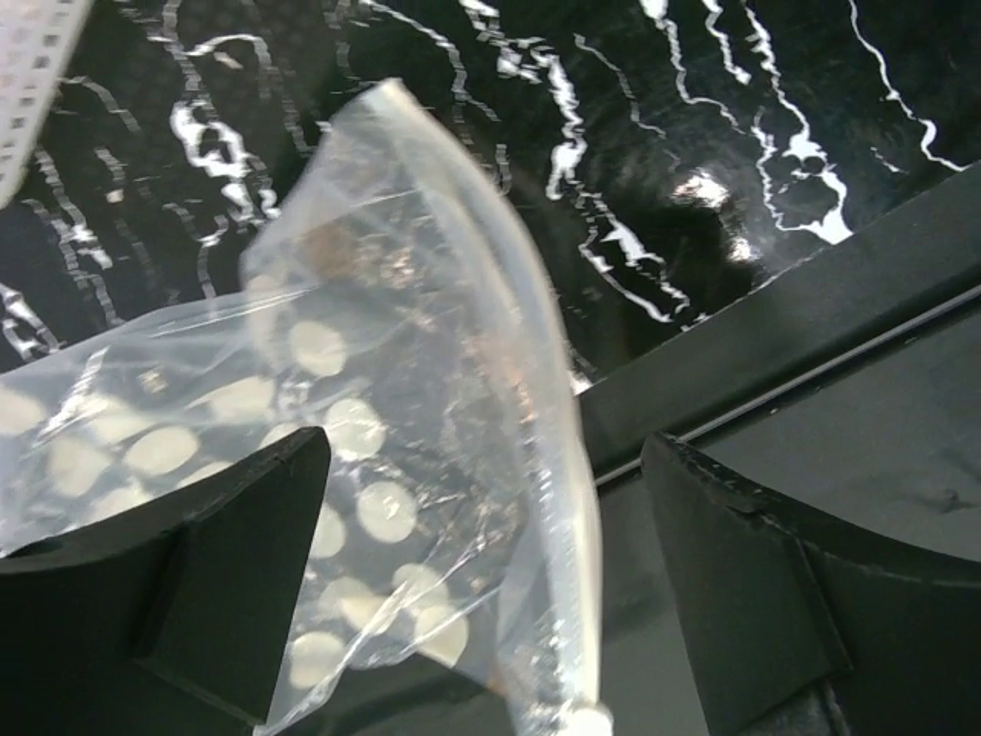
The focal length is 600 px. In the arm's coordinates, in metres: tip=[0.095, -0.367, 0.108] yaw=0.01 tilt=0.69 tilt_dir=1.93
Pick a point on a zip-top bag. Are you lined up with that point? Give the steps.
Zip-top bag: pixel (383, 413)
Spot straight below the gripper: (548, 376)
Offset right in the image ≈ -0.076 m
Offset up in the image ≈ -0.025 m
Image right, in the arm's axes = (cos(yaw), sin(yaw)) = (cos(0.01), sin(0.01)) = (1.000, 0.010)
Image up, in the arm's axes = (-sin(yaw), cos(yaw)) = (-0.010, 1.000)
Move = offset right × image right + offset up × image up = -0.076 × (1.000, 0.010) + (-0.025) × (-0.010, 1.000) = (-0.076, -0.026) m
Goal = tip + move = (0.095, -0.367) + (-0.076, -0.026) = (0.019, -0.393) m
Distance to move = √((-0.076)² + (-0.026)²) = 0.080 m
Lined up (within 0.02 m)? 0.080 ≥ 0.02, so no
